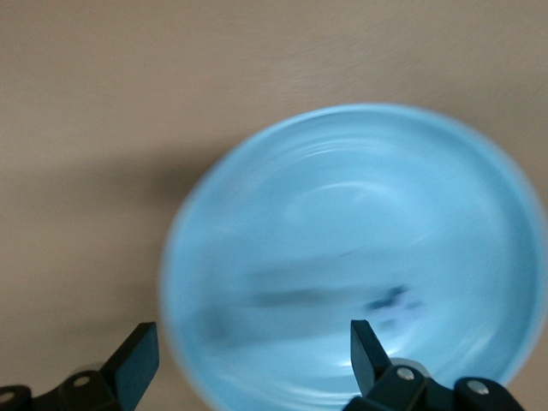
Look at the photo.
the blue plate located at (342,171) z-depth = 7 inches
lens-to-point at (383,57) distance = 7 inches
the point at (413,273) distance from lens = 7 inches
